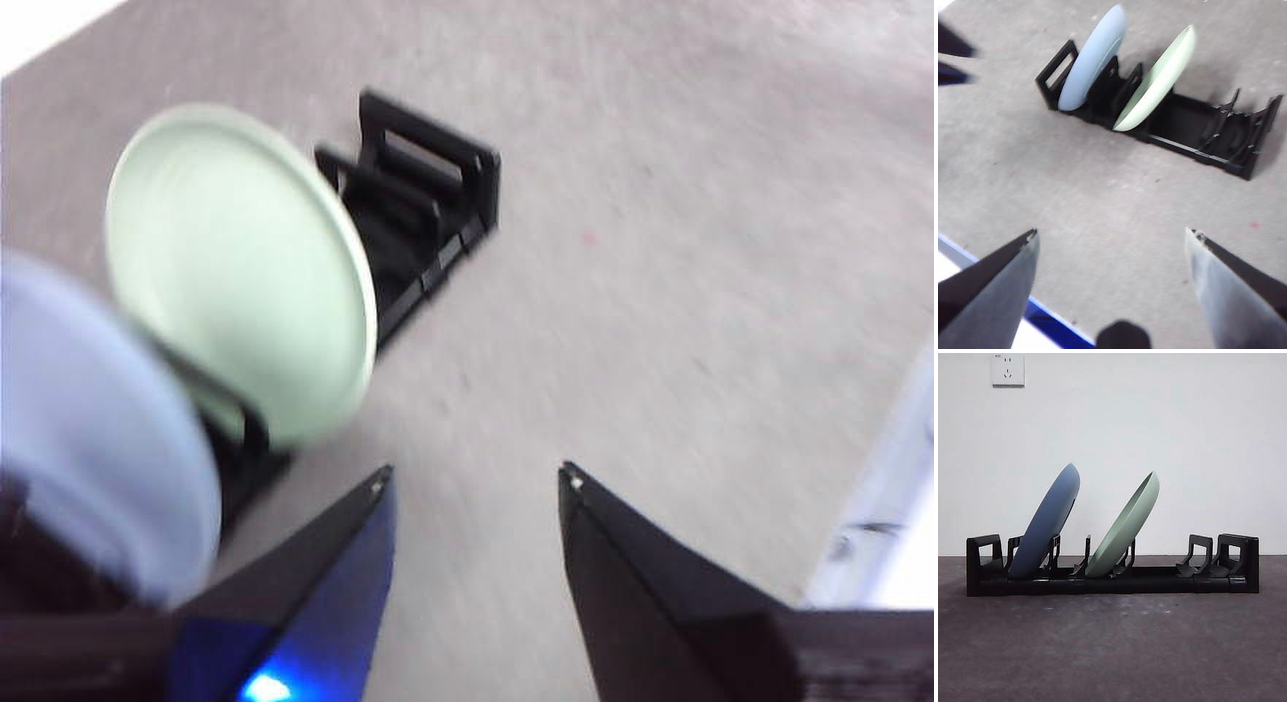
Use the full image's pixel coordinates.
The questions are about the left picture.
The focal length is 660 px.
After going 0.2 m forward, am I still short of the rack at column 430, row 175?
yes
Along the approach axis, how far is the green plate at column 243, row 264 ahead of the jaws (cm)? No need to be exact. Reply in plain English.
The remaining forward travel before the fingers are even with the green plate at column 243, row 264 is 28 cm.
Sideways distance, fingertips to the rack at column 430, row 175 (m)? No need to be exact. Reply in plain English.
I need to move sideways to line up with the rack at column 430, row 175, and the move is 0.04 m to the left.
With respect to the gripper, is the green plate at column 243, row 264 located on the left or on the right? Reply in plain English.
In this image, the green plate at column 243, row 264 sits on the gripper's left.
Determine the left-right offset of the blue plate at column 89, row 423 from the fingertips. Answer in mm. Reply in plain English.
For the fingers to line up with the blue plate at column 89, row 423, the hand should shift 209 mm to the left.
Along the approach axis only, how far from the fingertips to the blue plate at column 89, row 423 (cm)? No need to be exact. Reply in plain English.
Looking down the gripper's axis, the fingertips are behind the blue plate at column 89, row 423 by 21 cm.
